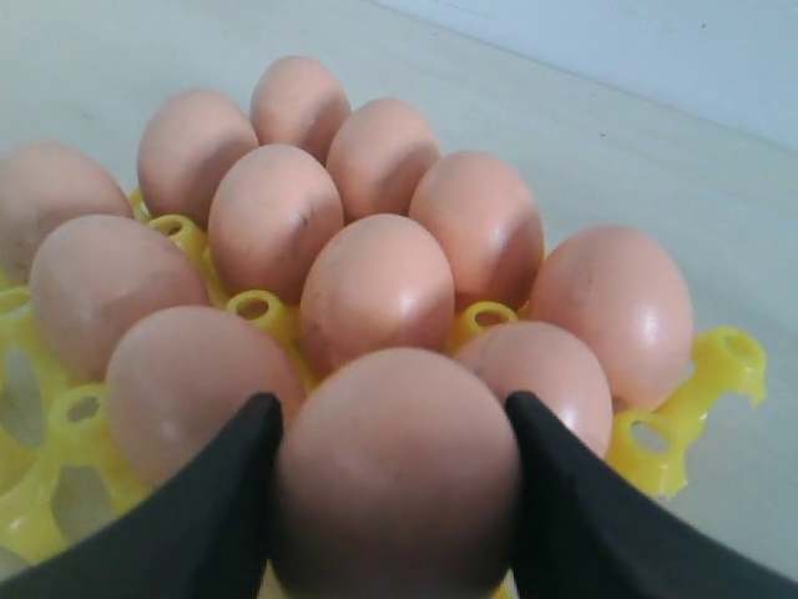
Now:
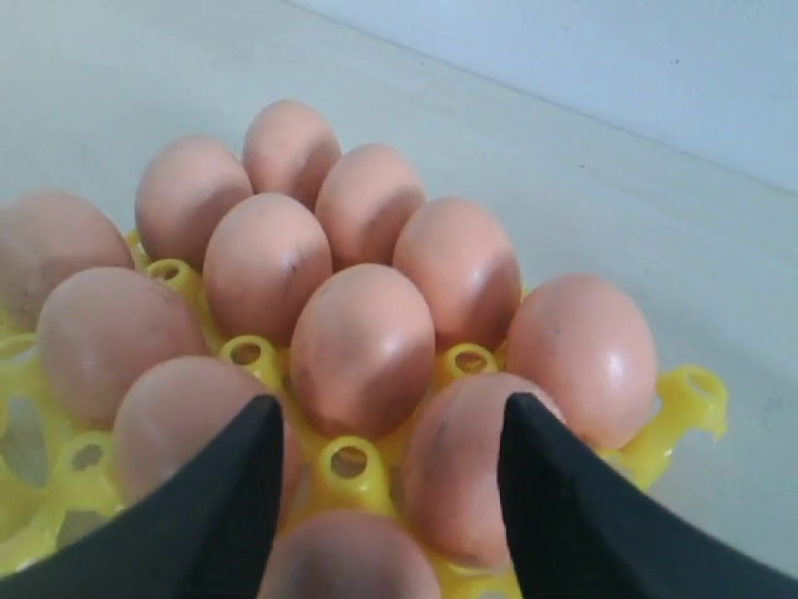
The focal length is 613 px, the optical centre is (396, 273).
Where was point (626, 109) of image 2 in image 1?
[647, 78]
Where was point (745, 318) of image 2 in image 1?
[776, 288]
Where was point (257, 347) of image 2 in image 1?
[265, 303]
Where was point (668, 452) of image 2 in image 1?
[704, 416]
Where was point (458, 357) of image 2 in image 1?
[478, 315]
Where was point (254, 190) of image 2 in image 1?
[261, 143]
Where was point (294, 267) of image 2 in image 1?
[305, 219]
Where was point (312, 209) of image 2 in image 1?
[322, 162]
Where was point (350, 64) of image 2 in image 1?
[361, 36]
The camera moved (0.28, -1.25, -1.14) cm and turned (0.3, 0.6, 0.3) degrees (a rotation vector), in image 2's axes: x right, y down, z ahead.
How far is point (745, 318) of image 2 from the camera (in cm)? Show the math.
Match in image 1: (776, 288)
Lens distortion: small
Corrected for the turn = (776, 288) rotated by (-0.3, -0.6, -0.3) degrees = (767, 289)
Disparity in y = 289 - 318 = -29 px
Pixels from centre = 289 - 273 = 16 px
Depth = (focal length × move down - pixels from centre × move ahead) / disparity = (613 × (-1.25) - 16 × (-1.14)) / (-29) = (-766.25 - (-18.24)) / (-29) = -748.01 / (-29) = 25.8 cm
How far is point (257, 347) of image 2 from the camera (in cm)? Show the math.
Match in image 1: (265, 303)
Lens distortion: small
Corrected for the turn = (265, 303) rotated by (-0.3, -0.6, -0.3) degrees = (258, 307)
Disparity in y = 307 - 347 = -40 px
Pixels from centre = 307 - 273 = 34 px
Depth = (focal length × move down - pixels from centre × move ahead) / disparity = (613 × (-1.25) - 34 × (-1.14)) / (-40) = (-766.25 - (-38.76)) / (-40) = -727.49 / (-40) = 18.2 cm
